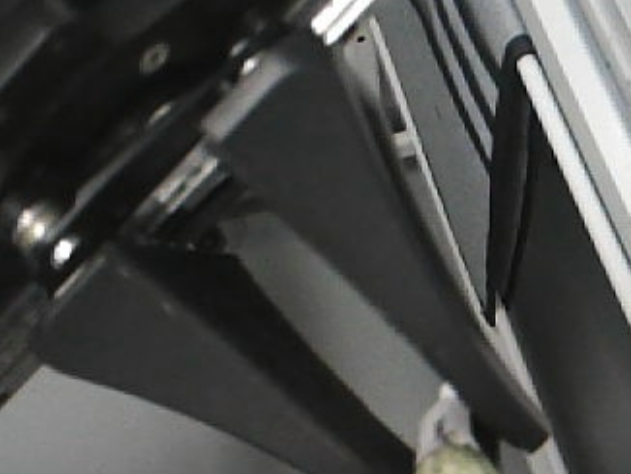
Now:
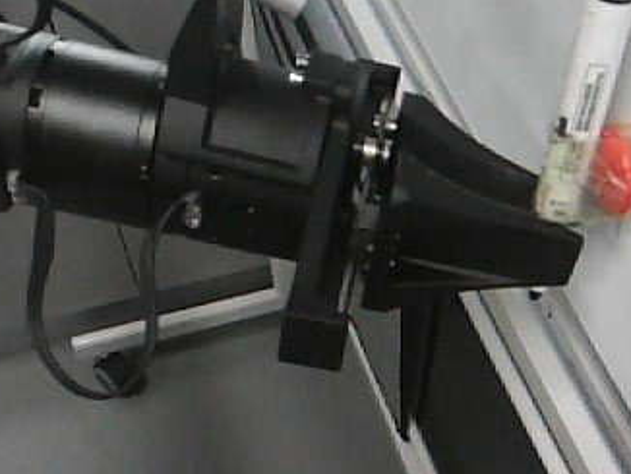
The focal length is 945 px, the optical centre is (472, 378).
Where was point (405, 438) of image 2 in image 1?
[491, 323]
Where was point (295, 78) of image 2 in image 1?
moved
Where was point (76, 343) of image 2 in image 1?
hidden
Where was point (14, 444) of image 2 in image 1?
hidden
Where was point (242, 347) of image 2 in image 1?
hidden
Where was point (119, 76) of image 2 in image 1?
moved
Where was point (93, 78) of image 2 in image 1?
moved
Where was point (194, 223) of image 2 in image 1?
moved
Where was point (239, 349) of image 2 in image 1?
hidden
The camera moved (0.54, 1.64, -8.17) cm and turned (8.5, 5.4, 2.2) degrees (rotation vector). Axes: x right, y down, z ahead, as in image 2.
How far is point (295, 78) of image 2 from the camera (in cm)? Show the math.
Match in image 1: it moved, so can't triangulate
Estimated depth ≈ 29.0 cm
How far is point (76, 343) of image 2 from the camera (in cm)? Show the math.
Match in image 1: hidden, so can't triangulate
Estimated depth ≈ 132.2 cm
